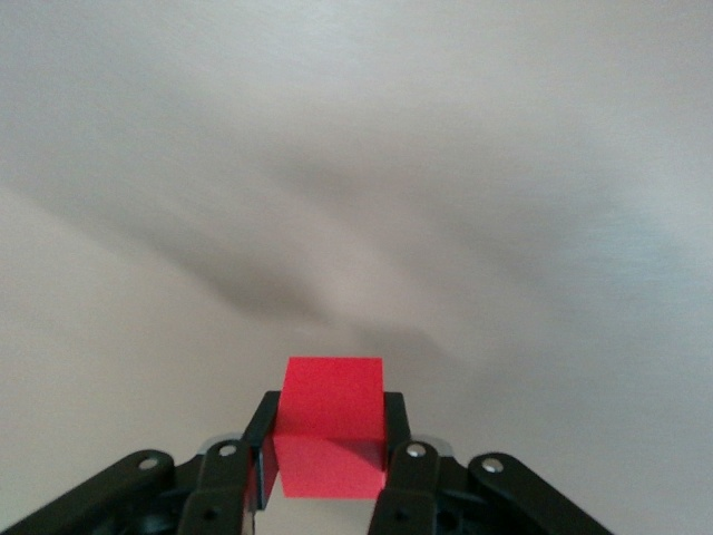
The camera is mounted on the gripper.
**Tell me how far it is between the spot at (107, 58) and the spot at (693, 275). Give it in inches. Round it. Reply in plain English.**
From the spot at (107, 58) to the spot at (693, 275) it is 10 in.

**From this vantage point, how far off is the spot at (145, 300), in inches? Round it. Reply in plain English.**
From where the picture was taken, the spot at (145, 300) is about 9 in away.

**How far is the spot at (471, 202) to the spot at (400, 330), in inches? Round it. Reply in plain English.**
A string stretched from the spot at (471, 202) to the spot at (400, 330) would measure 3 in.

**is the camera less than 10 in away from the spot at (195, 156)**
yes

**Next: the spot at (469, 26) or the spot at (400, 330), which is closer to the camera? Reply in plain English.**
Of the spot at (400, 330) and the spot at (469, 26), the one nearer the lens is the spot at (469, 26).

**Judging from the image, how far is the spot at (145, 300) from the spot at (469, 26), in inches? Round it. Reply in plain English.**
Measured point to point, the spot at (145, 300) and the spot at (469, 26) are 8 in apart.

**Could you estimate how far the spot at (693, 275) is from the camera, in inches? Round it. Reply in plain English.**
From the viewpoint of this photo, the spot at (693, 275) is 7 in away.

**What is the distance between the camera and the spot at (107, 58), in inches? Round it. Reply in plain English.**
The camera is separated from the spot at (107, 58) by 7 in.

